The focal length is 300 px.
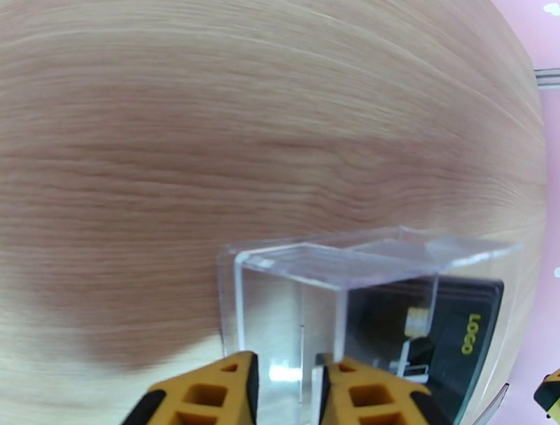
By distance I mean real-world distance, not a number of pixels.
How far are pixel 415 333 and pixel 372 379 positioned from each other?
0.045 metres

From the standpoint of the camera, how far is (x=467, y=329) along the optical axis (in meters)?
0.095

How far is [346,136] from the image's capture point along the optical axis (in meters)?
0.122

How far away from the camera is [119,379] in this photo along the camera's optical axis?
0.085 metres

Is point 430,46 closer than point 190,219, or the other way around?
point 190,219

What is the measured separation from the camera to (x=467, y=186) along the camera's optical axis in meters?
0.180

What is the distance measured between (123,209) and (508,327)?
47.0 cm

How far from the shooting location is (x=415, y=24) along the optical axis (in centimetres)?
14.4

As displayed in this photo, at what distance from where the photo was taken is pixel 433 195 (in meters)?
0.157

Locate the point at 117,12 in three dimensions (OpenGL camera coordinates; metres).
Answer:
(-0.059, 0.074, -0.072)

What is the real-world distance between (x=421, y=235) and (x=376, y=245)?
3.9cm

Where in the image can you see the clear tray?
[294,262]

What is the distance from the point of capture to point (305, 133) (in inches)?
4.43

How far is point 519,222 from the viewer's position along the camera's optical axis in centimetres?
26.5

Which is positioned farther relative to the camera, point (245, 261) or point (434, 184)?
point (434, 184)

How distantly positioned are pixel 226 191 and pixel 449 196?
14.2cm

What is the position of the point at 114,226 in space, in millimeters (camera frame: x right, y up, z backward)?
(-53, -2, -83)

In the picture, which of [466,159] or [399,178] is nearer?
[399,178]
